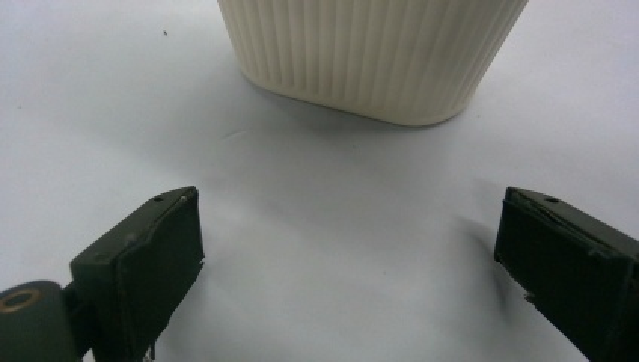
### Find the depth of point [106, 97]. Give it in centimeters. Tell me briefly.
In this image, the depth of point [106, 97] is roughly 13.5 cm.

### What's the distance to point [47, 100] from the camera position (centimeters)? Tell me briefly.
Looking through the camera, point [47, 100] is about 13.5 cm away.

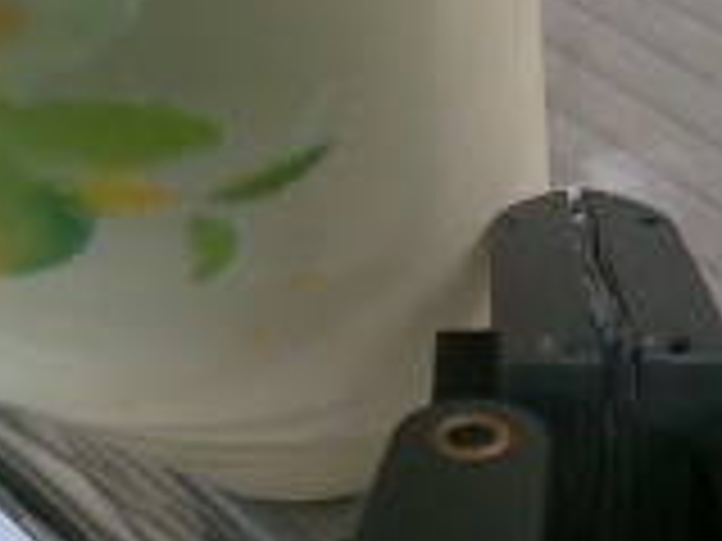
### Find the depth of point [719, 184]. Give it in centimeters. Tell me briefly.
In this image, the depth of point [719, 184] is roughly 16.4 cm.

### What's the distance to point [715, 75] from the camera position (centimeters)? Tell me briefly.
Looking through the camera, point [715, 75] is about 17.1 cm away.

